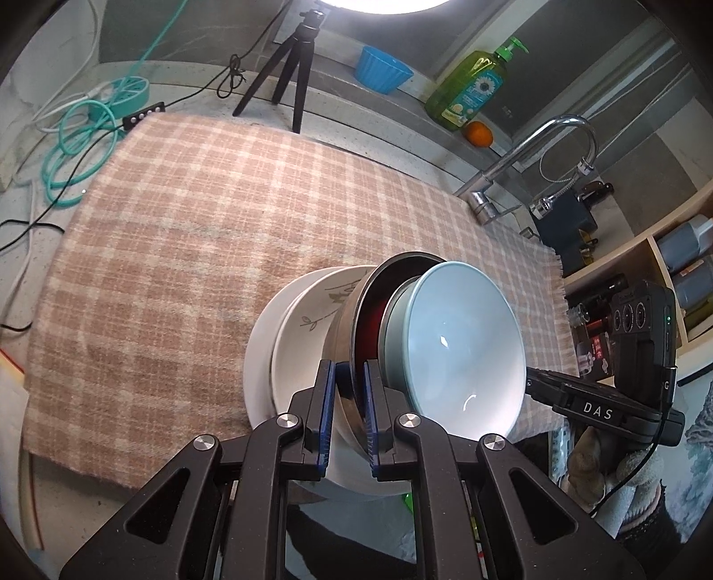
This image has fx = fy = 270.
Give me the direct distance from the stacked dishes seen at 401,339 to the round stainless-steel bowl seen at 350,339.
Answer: 2.1 cm
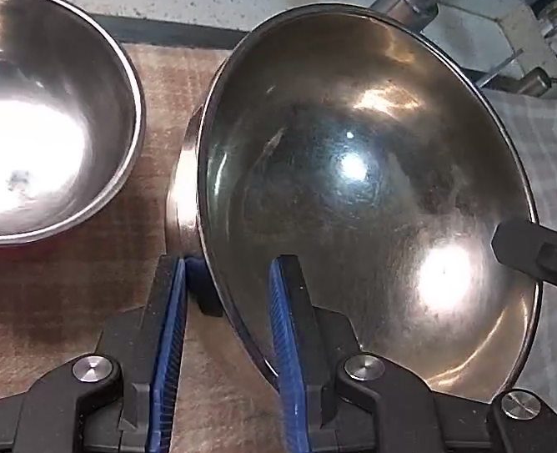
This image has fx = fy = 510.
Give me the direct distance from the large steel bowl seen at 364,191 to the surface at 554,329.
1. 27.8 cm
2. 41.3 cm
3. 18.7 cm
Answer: 1. 27.8 cm
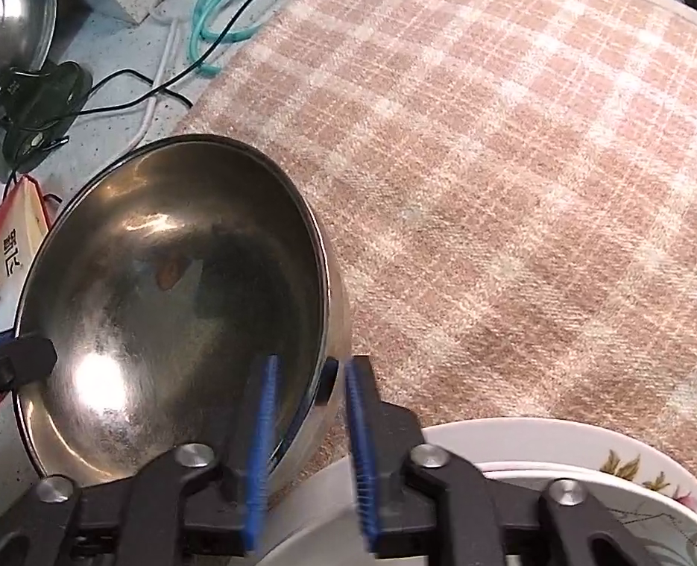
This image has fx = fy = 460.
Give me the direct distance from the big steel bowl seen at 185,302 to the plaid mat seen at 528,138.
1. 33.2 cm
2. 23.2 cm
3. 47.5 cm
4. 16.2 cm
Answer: 4. 16.2 cm
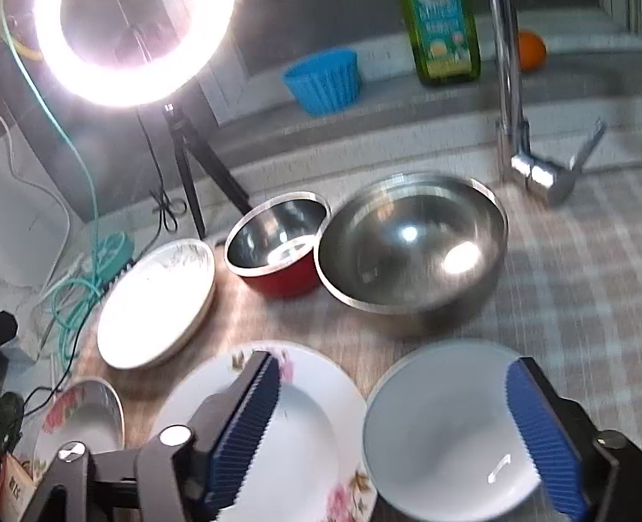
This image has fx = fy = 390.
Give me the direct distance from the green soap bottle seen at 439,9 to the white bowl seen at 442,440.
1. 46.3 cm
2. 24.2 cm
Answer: 1. 46.3 cm
